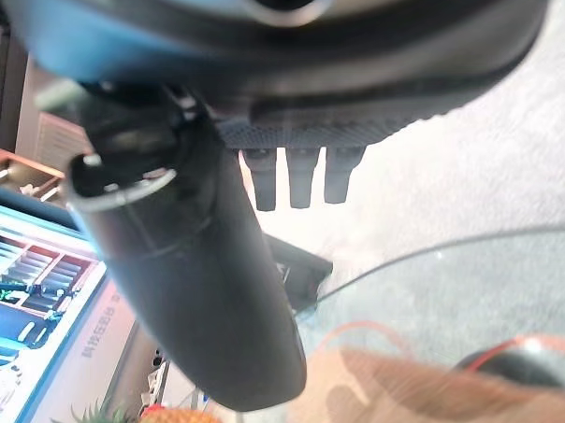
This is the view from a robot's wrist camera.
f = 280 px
Who is nearer to the camera, the point at <373, 136> or the point at <514, 312>?

The point at <373, 136>.

Which object lies further away from the lens, the point at <534, 345> or the point at <352, 17>?

The point at <534, 345>.

The point at <137, 38> closer than 3 centimetres to the lens?

Nope.

Find the real distance, not the image one, between the point at <534, 345> and the point at <296, 388>. No need to be exact. Say it as you would aloud.

Fifteen centimetres.

How far does the point at <493, 378> lie from the point of view of this shot? No need to be exact. Say it as you would aloud.

Sixteen centimetres.

how far is the point at <352, 17> from the point at <373, 136> in real life
No need to be exact. Say it as you would aloud.

Three centimetres.

please estimate depth for the point at <296, 388>
No need to be exact. Say it as you would aloud.

Nine centimetres.

